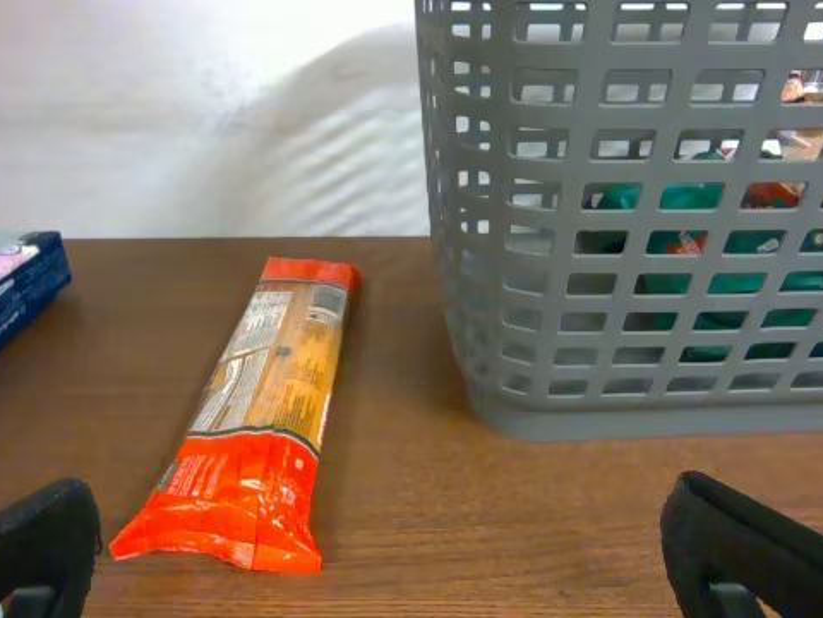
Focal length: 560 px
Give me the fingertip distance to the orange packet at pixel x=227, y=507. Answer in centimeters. 19.5 cm
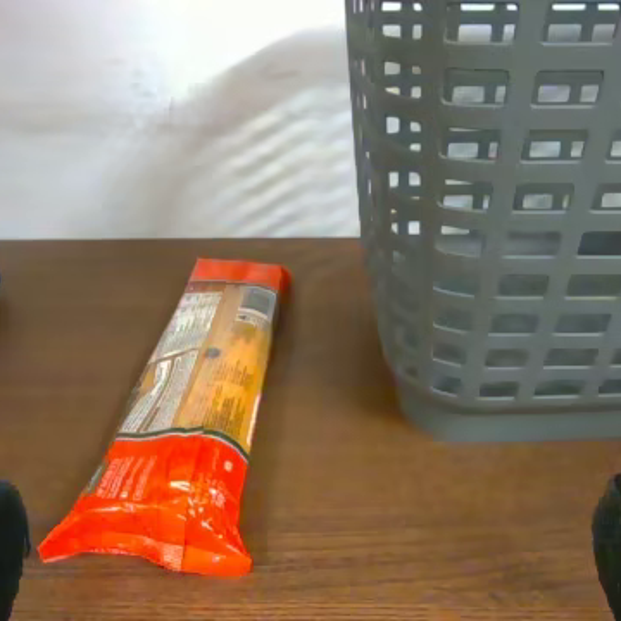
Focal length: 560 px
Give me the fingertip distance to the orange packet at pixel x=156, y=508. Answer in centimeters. 19.4 cm
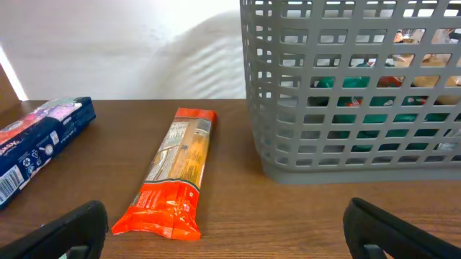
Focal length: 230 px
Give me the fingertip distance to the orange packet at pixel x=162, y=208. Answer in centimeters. 19.5 cm
